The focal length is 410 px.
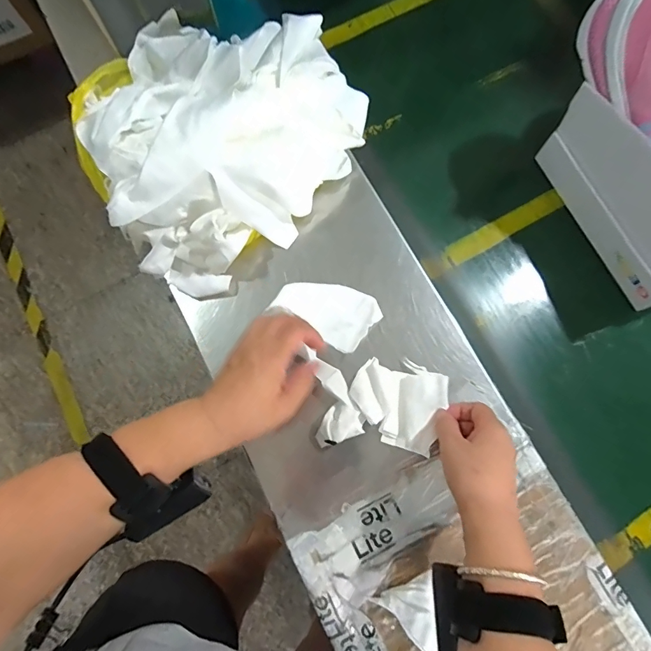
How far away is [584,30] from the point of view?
408 mm

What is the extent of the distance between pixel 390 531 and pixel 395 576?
4.1cm

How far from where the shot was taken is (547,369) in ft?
1.572

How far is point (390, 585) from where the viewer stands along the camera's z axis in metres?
0.403

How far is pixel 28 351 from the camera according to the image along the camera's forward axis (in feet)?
3.922

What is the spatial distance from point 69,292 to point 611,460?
4.509ft

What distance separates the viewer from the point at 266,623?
1.042m

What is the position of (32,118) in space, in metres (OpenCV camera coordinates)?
(-0.970, -0.684, 1.369)

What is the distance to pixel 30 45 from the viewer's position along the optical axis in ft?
4.182

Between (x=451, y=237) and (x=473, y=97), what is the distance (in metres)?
0.218

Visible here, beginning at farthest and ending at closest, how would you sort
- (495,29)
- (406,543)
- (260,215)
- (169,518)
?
(495,29), (260,215), (406,543), (169,518)

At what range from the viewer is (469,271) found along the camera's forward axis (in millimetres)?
502

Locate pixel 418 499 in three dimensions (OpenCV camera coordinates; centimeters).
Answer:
(9.5, 17.6, 42.1)

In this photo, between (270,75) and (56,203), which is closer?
(270,75)

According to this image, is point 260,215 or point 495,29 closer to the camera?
point 260,215

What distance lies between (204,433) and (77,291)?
1.154 metres

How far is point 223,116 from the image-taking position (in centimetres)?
39.6

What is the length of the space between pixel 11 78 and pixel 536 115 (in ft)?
5.181

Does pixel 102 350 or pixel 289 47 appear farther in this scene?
pixel 102 350

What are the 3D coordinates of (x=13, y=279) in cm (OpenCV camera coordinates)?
(-94.7, -14.0, 125.4)

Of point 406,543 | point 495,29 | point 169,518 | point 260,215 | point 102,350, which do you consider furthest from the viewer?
point 102,350

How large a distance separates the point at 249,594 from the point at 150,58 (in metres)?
0.870

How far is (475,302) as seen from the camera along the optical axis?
19.37 inches
